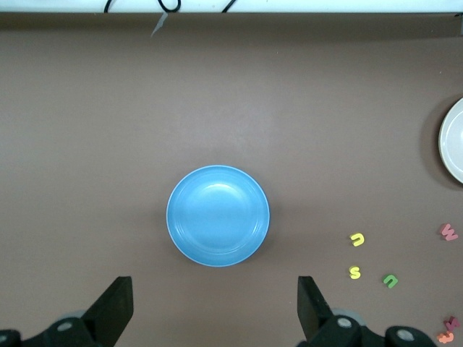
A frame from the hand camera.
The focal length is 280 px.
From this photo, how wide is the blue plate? 198 mm
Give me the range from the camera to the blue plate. 558 mm
